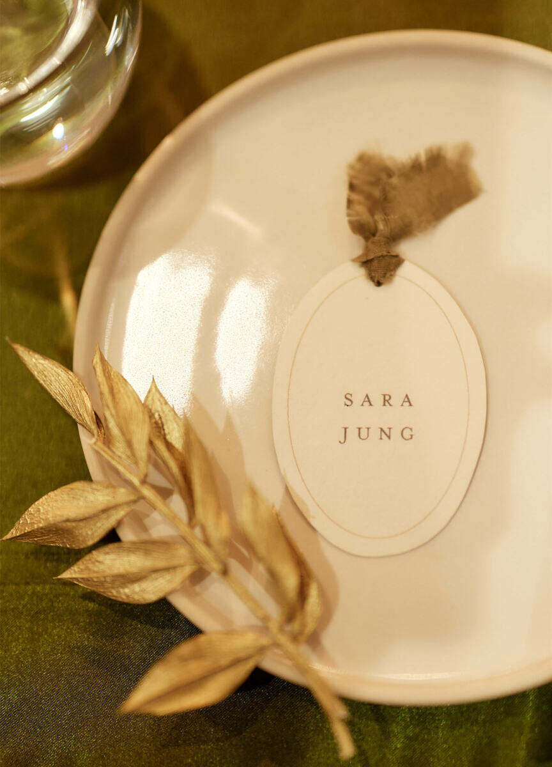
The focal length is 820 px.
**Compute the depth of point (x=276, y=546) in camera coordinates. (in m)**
0.25 m.

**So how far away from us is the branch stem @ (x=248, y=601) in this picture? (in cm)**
25 cm.

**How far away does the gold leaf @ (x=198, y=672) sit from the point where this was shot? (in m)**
0.24 m.

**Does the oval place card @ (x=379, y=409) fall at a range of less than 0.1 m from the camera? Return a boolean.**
False

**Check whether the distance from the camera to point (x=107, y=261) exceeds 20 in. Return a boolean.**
False

